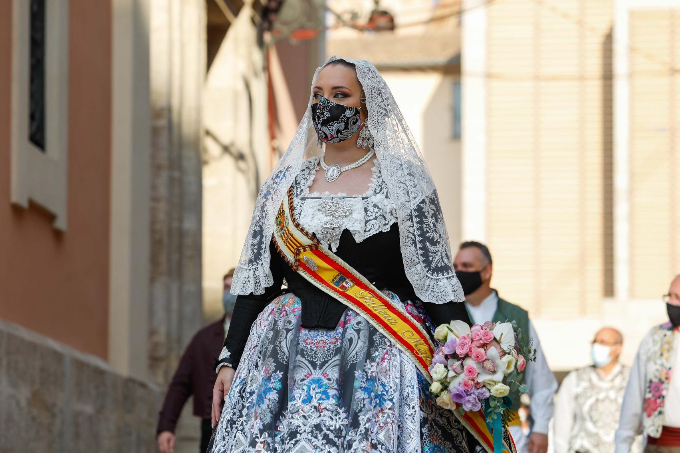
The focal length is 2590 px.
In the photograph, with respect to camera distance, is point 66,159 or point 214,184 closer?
point 66,159

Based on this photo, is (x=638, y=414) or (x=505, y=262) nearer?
(x=638, y=414)

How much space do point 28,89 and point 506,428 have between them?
305 inches

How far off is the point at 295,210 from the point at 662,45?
162 feet

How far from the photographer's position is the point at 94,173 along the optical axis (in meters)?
19.8

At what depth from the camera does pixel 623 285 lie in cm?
5905

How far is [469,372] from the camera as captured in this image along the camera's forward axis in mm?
9274

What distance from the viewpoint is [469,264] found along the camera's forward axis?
15.4 meters

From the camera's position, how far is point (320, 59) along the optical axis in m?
43.0

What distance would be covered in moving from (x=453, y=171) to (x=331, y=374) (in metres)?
62.8

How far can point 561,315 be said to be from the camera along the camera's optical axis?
201 feet

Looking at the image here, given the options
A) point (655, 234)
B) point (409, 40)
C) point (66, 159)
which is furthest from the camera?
point (409, 40)

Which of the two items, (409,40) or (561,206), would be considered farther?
(409,40)

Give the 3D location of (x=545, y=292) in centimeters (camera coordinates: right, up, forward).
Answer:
(495, -160, 6243)

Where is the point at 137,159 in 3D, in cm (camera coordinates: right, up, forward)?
(-167, 55, 2136)

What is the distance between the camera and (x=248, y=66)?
2830 centimetres

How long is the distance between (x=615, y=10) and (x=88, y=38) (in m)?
40.4

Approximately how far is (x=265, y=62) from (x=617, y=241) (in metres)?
29.8

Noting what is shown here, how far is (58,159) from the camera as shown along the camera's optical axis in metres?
17.9

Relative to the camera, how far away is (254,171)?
2891cm

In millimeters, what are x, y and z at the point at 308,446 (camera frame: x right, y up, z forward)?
(-110, -780, 9175)

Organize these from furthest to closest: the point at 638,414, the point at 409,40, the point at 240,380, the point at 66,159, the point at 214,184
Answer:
1. the point at 409,40
2. the point at 214,184
3. the point at 66,159
4. the point at 638,414
5. the point at 240,380

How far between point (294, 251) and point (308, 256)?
0.10m
